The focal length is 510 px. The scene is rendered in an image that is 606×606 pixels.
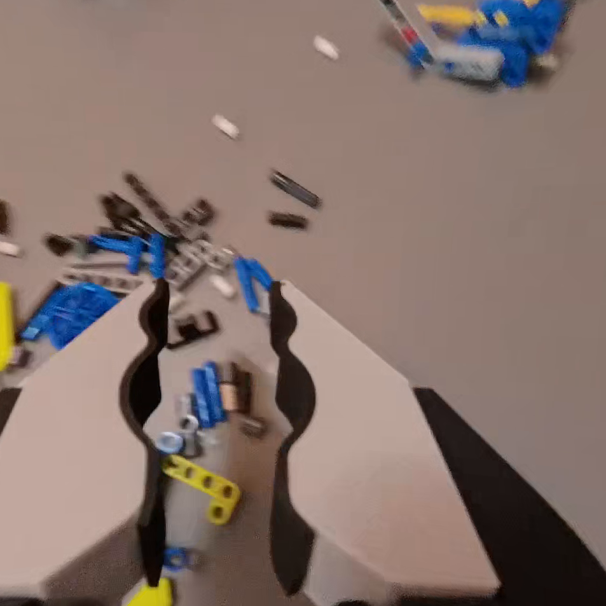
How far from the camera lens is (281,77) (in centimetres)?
24.9

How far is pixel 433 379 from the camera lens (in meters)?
0.20

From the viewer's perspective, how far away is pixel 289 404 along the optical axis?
10.7 centimetres

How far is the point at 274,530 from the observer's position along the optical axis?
0.259 ft

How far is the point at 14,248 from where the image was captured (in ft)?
0.69

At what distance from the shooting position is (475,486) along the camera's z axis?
8.0cm

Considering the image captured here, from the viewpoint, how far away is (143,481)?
0.07 m

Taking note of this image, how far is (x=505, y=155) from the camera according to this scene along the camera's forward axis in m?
0.24

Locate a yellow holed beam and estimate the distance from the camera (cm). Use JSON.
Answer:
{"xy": [205, 483], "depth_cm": 18.4}

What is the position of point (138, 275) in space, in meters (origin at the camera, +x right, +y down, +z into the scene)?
(-0.070, -0.010, 0.207)

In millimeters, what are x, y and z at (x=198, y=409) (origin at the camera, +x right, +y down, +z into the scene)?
(-42, 42, 192)
